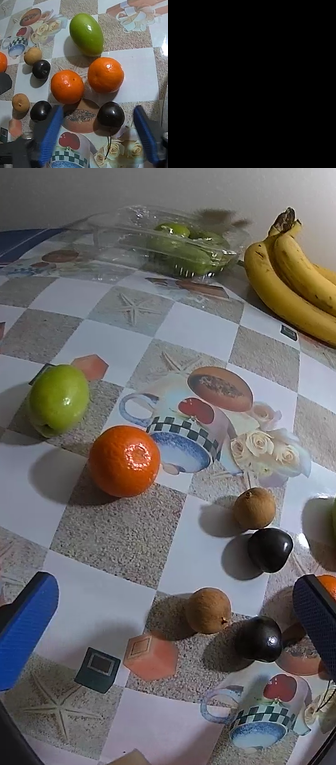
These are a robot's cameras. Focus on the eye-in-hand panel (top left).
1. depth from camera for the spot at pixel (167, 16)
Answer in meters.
0.149
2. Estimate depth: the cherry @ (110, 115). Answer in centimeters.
13.3
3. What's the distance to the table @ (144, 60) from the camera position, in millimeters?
151
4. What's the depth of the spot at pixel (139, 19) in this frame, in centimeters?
16.3
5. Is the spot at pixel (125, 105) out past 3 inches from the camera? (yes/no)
Yes.
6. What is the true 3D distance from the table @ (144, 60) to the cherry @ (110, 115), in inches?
2.9
